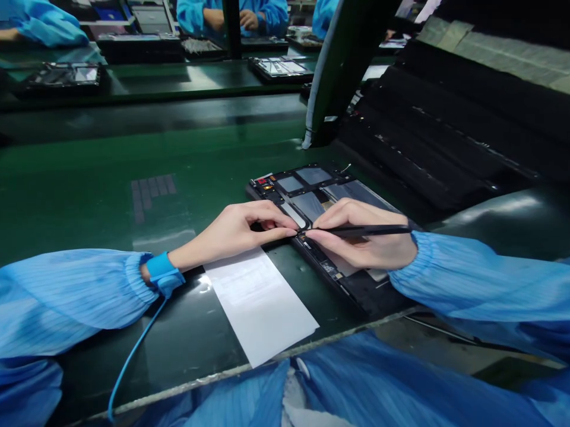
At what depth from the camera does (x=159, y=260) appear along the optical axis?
0.158m

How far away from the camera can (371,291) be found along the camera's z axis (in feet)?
0.628

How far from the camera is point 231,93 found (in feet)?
2.047

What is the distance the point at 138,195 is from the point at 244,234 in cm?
20.4

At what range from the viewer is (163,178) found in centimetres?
27.8

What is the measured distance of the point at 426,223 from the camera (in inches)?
11.68

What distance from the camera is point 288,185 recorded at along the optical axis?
0.267 meters

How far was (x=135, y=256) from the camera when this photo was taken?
0.515 feet

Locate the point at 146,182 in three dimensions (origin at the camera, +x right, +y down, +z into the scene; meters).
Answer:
(-0.219, -0.066, 0.269)

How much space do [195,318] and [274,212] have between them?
163 millimetres

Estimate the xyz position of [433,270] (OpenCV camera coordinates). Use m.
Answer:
(0.126, 0.065, 0.174)

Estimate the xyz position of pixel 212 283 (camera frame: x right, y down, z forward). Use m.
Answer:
(-0.080, 0.101, 0.193)

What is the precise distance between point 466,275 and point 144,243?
0.327 meters

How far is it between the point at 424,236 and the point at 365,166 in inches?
7.38

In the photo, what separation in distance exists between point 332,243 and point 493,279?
0.129 m

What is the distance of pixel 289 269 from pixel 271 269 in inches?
0.95

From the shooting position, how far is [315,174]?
0.289 metres

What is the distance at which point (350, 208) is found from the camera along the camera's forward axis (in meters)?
0.153
